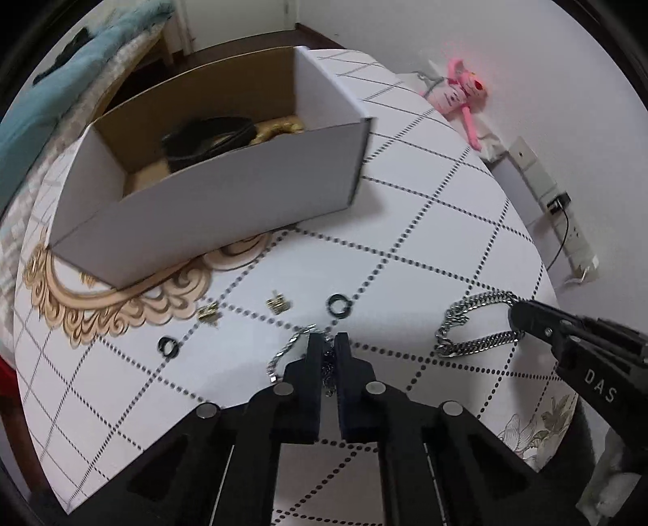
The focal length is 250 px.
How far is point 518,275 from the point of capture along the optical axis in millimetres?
150

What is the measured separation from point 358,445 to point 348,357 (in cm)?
5.8

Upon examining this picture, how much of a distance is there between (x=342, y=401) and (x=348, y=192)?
0.366ft

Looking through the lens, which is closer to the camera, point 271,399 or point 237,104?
point 271,399

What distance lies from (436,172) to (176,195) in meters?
0.184

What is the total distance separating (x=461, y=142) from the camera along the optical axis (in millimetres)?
194

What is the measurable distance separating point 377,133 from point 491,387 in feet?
0.702

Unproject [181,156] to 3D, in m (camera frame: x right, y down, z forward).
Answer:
(-0.112, -0.092, 0.152)

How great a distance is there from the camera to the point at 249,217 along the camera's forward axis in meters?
0.127

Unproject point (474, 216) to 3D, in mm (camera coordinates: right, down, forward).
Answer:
(115, -46, 164)

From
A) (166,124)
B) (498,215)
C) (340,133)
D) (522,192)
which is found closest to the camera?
(340,133)

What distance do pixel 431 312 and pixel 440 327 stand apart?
1.0 cm

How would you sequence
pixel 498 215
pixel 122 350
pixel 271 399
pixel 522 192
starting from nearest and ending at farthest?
1. pixel 271 399
2. pixel 122 350
3. pixel 498 215
4. pixel 522 192

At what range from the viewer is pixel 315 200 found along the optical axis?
0.135 metres

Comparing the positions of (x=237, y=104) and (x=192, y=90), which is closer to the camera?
(x=192, y=90)

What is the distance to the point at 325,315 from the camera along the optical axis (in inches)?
5.27

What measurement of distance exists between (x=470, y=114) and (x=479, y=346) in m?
0.714

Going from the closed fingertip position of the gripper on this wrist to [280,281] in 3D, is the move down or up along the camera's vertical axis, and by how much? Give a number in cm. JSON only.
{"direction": "up", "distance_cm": 3.1}

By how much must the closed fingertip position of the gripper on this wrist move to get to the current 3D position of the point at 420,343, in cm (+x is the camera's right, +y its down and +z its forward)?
(5.5, 0.4, 0.1)

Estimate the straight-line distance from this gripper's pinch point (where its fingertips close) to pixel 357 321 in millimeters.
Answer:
20

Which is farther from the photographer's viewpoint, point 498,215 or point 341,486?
point 498,215

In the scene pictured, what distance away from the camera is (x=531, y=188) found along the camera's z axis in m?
0.489

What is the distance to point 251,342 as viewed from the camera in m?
0.126

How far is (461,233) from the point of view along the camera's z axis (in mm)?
158

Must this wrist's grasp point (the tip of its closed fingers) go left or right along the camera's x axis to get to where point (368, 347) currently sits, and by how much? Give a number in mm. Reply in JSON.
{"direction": "right", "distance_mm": 23}

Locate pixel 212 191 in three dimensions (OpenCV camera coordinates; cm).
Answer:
(-5.0, -3.7, 9.7)

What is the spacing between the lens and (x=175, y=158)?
13.6 centimetres
